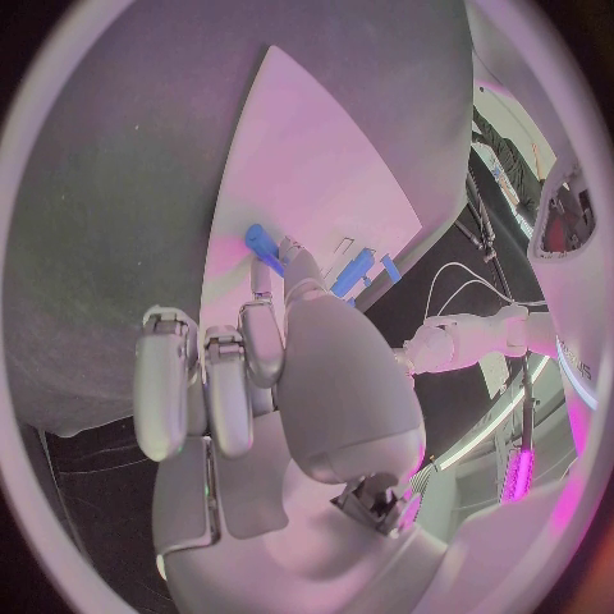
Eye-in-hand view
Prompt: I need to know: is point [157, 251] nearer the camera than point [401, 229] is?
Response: Yes.

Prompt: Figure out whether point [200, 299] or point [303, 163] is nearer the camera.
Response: Point [303, 163] is closer.

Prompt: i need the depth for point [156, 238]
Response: The depth is 0.07 metres.

